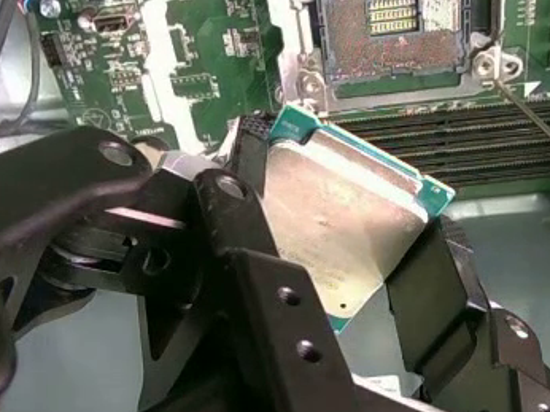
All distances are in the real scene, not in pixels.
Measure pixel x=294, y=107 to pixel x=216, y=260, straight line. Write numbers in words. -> two inches
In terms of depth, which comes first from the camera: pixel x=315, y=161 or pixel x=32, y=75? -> pixel x=315, y=161
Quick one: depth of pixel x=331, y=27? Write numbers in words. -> ten inches
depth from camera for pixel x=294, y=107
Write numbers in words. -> five inches
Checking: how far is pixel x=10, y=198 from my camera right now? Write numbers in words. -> four inches
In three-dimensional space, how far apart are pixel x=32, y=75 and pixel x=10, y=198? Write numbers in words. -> eight inches
